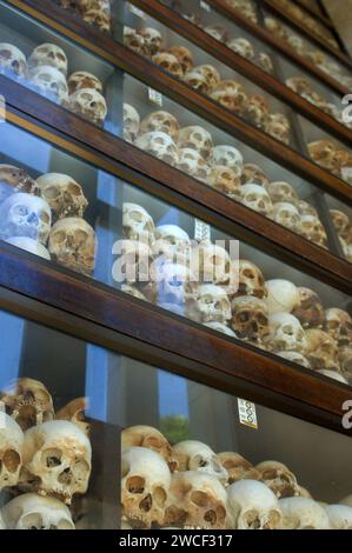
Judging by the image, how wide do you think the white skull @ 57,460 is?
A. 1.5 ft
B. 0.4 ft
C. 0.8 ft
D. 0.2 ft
B. 0.4 ft
